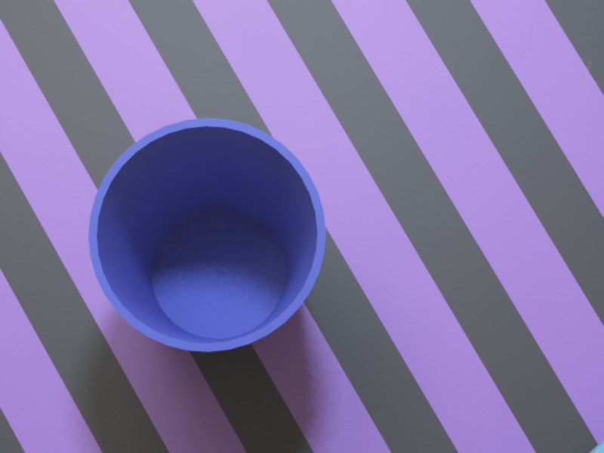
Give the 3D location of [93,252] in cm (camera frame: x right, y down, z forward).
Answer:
(-7.5, 0.9, 74.2)

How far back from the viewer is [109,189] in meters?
0.747

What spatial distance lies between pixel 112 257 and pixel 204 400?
0.089 metres

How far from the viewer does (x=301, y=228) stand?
776 mm

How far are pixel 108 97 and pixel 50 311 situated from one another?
0.091 metres

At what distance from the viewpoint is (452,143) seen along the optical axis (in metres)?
0.840

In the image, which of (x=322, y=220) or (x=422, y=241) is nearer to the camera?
(x=322, y=220)

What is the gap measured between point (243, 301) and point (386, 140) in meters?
0.089

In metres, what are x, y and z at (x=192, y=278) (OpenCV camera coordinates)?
(-0.044, 0.021, 0.826)

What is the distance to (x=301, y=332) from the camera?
82.6cm

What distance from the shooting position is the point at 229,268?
32.56 inches

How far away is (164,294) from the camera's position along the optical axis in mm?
825

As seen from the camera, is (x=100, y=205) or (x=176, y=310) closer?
(x=100, y=205)

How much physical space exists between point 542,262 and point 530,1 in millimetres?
110

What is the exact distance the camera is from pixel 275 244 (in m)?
0.829

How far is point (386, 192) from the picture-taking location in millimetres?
837

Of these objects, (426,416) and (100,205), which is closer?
(100,205)
